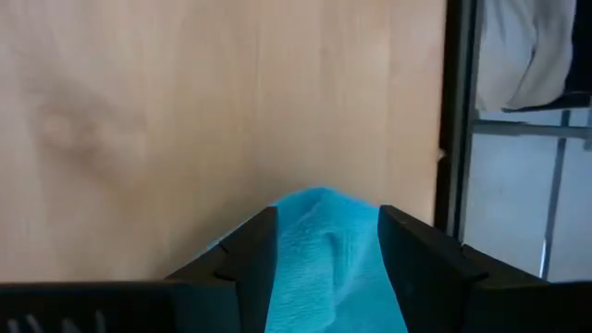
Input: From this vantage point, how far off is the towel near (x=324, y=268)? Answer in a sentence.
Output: Along the camera's viewing axis, the towel near (x=324, y=268) is 15.4 centimeters out.
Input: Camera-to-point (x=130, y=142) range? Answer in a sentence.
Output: The distance from the camera to point (x=130, y=142) is 14.5 centimeters.
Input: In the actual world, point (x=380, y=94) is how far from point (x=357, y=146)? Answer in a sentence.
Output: The distance of point (x=380, y=94) from point (x=357, y=146) is about 3.6 centimeters.
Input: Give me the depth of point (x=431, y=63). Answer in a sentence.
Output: From where the picture was taken, point (x=431, y=63) is about 20.0 centimeters away.
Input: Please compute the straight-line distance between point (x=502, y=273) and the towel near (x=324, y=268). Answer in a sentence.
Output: A straight line from point (x=502, y=273) to the towel near (x=324, y=268) would be 10.2 centimeters long.
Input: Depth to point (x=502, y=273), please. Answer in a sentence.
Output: Along the camera's viewing axis, point (x=502, y=273) is 6.0 centimeters out.
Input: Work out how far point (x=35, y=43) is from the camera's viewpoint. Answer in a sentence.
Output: Seen from the camera, point (x=35, y=43) lies at a depth of 12.5 centimeters.
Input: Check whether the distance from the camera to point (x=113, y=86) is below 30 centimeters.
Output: yes
